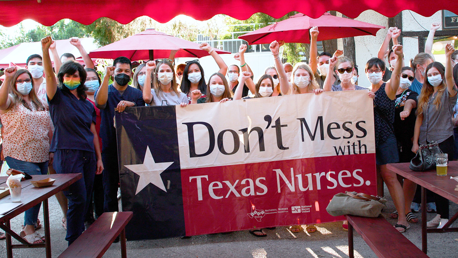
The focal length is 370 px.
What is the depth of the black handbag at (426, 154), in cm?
308.8
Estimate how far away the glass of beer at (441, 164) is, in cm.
289.8
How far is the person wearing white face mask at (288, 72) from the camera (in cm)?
598.4
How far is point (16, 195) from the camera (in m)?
2.613
